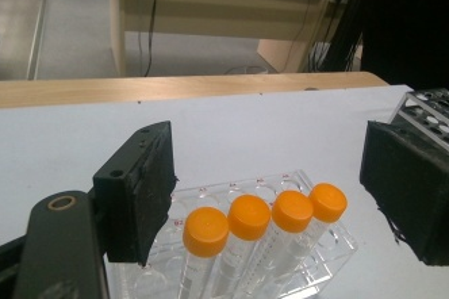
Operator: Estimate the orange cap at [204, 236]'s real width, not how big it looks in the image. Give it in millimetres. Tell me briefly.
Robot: About 19 millimetres.
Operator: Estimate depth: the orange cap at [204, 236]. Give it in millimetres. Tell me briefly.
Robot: About 130 millimetres.
